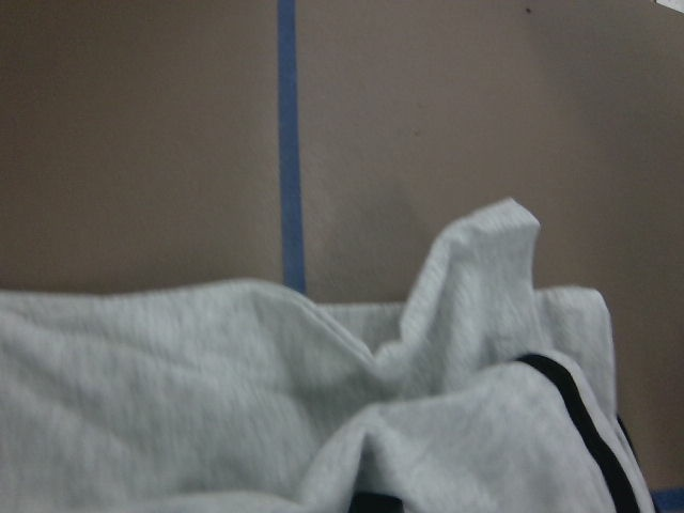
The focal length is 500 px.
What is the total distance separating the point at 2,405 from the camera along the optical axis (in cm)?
15.9

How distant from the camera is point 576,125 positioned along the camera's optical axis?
339 mm

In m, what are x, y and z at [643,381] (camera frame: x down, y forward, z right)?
(0.065, 0.266, 0.162)

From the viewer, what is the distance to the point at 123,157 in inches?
8.18

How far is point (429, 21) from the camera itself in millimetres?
319

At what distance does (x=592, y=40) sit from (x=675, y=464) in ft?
1.025

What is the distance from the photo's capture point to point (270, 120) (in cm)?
24.3

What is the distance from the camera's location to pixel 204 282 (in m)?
0.200

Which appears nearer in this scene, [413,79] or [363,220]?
[363,220]

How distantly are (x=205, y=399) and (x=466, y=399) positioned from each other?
0.095 meters

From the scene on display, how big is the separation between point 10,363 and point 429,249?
180 mm

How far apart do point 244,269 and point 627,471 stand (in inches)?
6.79

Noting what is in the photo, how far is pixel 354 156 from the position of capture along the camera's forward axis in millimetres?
254

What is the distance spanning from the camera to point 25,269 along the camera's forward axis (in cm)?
17.8

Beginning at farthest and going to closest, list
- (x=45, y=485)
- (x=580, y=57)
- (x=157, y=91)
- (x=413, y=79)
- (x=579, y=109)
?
(x=580, y=57)
(x=579, y=109)
(x=413, y=79)
(x=157, y=91)
(x=45, y=485)

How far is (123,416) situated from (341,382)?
0.268 ft

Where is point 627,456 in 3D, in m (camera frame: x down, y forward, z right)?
(0.080, 0.200, 0.115)

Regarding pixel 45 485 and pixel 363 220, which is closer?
pixel 45 485

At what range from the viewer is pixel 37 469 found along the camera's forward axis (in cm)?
15.7

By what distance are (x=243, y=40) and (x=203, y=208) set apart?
10.2cm

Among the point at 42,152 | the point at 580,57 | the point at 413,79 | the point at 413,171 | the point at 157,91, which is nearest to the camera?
the point at 42,152

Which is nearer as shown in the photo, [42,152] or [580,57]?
[42,152]

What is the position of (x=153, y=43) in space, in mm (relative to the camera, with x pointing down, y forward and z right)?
(-102, 235, -90)
